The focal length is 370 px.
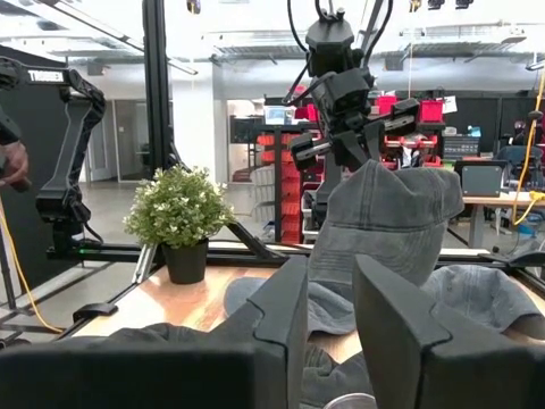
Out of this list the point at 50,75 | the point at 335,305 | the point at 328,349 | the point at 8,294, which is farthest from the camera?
the point at 8,294

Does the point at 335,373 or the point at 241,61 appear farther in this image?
the point at 241,61

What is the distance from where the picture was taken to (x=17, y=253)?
2535 mm

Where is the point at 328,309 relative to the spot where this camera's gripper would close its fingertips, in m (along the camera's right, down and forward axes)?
(0.065, 0.132, 0.414)

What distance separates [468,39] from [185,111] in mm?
3696

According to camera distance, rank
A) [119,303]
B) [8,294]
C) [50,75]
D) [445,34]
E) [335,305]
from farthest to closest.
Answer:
[445,34] → [8,294] → [50,75] → [119,303] → [335,305]

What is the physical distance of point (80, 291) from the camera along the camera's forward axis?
2.756 metres

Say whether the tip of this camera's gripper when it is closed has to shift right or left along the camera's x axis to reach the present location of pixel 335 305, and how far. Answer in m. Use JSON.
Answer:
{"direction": "right", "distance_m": 0.077}

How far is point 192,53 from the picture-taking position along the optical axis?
15.918 ft

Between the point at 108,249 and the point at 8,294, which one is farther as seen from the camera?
the point at 8,294

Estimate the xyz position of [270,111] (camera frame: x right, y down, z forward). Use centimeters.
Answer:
(-0.9, -74.1, 294.8)

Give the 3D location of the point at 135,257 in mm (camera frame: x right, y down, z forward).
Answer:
(-297, 115, 814)

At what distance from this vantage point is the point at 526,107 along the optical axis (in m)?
4.199

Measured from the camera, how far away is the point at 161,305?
610mm

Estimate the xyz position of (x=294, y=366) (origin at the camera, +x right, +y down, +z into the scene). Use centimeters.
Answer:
(0.4, 3.0, 6.8)

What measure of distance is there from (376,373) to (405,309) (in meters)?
0.023

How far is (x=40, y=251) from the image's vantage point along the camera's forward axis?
2727mm

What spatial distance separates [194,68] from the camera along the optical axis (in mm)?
4958

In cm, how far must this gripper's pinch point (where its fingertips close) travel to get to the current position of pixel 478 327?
5.1

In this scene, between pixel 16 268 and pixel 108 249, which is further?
pixel 16 268

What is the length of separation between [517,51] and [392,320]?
5.554 metres

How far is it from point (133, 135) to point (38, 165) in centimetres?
229.6

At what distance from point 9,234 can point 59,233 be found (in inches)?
78.53

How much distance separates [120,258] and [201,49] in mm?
4639

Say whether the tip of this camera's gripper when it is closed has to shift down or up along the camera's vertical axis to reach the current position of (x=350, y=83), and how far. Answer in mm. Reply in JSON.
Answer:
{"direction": "up", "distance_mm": 171}

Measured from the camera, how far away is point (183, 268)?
26.74 inches

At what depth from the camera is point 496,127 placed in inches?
166.10
